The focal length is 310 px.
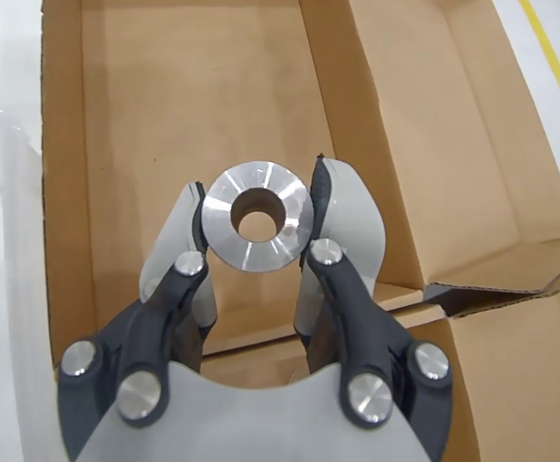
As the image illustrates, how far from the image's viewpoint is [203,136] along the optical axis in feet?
0.798

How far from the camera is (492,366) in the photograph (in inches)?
8.78

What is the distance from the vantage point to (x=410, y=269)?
211mm

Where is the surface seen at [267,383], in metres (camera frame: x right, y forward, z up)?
(-0.011, 0.240, -0.111)

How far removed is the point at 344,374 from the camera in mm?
67

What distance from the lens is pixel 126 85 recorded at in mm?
231

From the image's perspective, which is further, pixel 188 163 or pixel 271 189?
pixel 188 163

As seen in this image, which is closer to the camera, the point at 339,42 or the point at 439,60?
the point at 339,42

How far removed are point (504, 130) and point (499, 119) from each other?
14 millimetres

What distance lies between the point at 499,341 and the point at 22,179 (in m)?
0.311

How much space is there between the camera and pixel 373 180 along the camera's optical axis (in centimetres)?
23.0

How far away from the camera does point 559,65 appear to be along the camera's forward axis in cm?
136.6

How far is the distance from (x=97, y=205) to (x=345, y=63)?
0.726 feet

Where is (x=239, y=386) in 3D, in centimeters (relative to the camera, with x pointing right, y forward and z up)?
(-3.1, 23.5, -11.2)

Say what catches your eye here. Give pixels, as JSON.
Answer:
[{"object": "silver metal ring", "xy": [253, 252]}]

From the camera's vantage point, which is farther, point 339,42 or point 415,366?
point 339,42

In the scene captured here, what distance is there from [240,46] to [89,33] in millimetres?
127

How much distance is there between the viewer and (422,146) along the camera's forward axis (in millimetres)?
229
